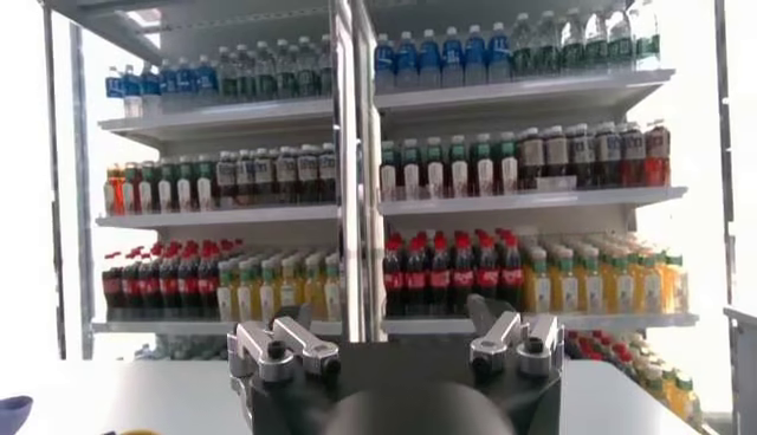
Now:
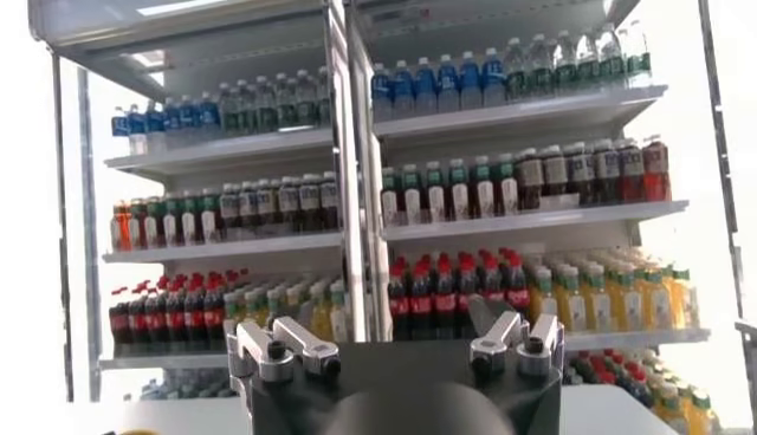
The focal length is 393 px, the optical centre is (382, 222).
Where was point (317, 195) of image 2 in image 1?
[315, 166]
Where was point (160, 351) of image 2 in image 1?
[153, 316]
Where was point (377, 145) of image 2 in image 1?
[378, 119]
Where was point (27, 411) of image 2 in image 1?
[20, 367]
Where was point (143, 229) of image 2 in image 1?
[137, 194]
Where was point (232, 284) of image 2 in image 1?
[227, 253]
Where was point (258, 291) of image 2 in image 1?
[252, 261]
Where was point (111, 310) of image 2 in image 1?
[104, 274]
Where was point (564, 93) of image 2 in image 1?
[570, 73]
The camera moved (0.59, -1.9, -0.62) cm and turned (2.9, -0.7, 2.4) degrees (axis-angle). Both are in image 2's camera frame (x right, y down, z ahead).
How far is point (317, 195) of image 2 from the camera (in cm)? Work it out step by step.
Same point in image 1: (315, 166)
Lens distortion: small
Corrected for the turn = (315, 166) rotated by (-2.9, 0.7, -2.4) degrees = (318, 189)
Parallax in y = 189 - 195 = -6 px, too small to triangulate
Depth by eye ~ 128.5 cm
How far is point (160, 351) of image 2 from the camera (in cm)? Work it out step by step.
Same point in image 1: (153, 316)
Lens distortion: small
Corrected for the turn = (153, 316) rotated by (-2.9, 0.7, -2.4) degrees = (161, 346)
Parallax in y = 346 - 351 = -5 px, too small to triangulate
Depth by eye ~ 130.6 cm
